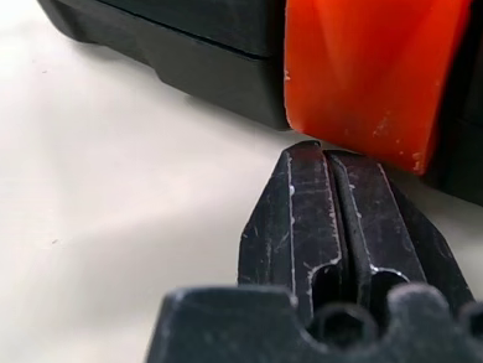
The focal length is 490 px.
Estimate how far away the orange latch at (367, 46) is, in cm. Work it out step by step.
Physical size ≈ 2.7 cm
Edge pixels: (285, 24), (450, 69)
Size in pixels = √((450 − 285)² + (69 − 24)²) = 171 px
Distance from the camera = focal length × physical size / size in pixels = 490 × 2.7 / 171 = 7.7 cm
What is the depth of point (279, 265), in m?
0.06
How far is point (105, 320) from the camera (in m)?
0.09
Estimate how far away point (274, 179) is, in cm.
7.9
